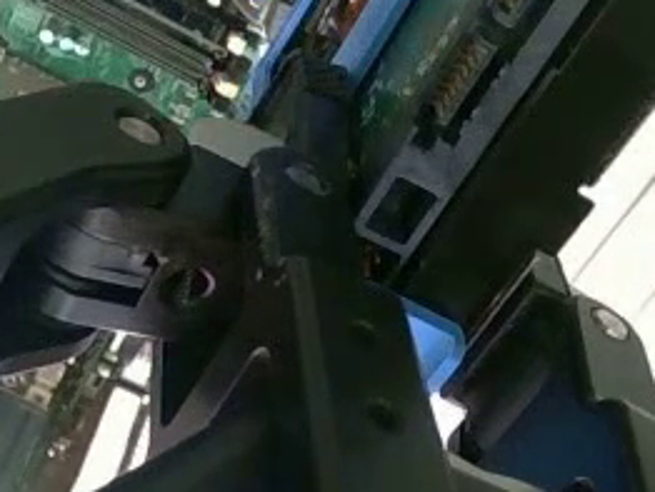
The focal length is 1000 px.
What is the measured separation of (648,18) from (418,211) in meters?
0.037

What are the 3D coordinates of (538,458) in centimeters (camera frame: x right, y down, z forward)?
(2.4, 2.4, 11.3)

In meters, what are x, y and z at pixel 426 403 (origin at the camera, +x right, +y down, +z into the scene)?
(0.009, 0.014, 0.086)

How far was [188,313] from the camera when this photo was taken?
0.112 m

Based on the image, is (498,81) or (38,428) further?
(38,428)

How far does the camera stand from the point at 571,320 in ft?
0.407

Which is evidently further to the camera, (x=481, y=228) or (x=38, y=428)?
(x=38, y=428)

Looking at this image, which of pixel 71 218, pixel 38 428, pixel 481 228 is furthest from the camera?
pixel 38 428

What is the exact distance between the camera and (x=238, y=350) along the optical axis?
3.91 inches

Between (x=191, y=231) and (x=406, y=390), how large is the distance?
0.039m

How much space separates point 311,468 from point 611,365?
0.055 metres

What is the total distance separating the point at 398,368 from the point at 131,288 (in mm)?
38

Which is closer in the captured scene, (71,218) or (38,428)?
(71,218)

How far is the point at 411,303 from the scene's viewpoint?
129 mm

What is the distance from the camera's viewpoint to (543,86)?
0.119m

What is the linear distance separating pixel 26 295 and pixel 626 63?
0.073m

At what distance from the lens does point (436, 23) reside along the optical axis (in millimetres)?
134

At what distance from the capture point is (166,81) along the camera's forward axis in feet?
1.458

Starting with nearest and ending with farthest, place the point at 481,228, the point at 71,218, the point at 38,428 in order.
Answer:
the point at 71,218 < the point at 481,228 < the point at 38,428

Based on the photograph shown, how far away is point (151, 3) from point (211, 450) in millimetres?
369

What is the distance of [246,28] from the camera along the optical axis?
0.420 meters

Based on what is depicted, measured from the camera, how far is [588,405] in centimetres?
10.8

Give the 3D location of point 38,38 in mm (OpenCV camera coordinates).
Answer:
(-128, -92, 439)
